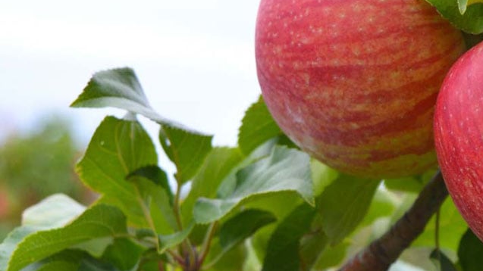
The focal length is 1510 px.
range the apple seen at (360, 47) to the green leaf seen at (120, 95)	9 centimeters
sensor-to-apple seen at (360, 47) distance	42 centimeters
